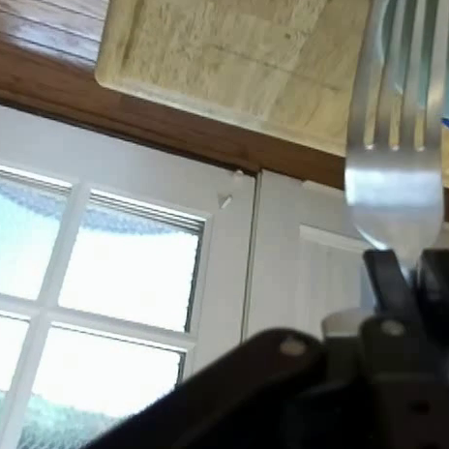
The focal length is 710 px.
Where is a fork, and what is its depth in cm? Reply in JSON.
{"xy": [393, 164], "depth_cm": 19.1}
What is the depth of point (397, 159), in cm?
19.1
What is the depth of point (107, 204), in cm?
168.6
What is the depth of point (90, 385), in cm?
143.1
